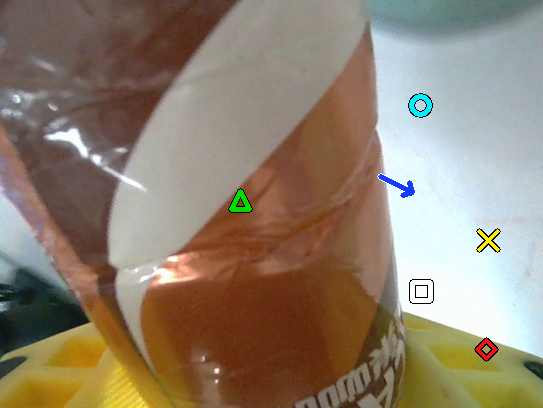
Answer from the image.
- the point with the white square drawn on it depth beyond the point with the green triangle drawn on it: 7.2 in
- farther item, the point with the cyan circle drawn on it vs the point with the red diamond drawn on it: The point with the cyan circle drawn on it
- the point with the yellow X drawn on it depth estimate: 8.9 in
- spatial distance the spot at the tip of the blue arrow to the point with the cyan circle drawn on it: 2.5 in
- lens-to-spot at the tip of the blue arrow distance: 9.7 in
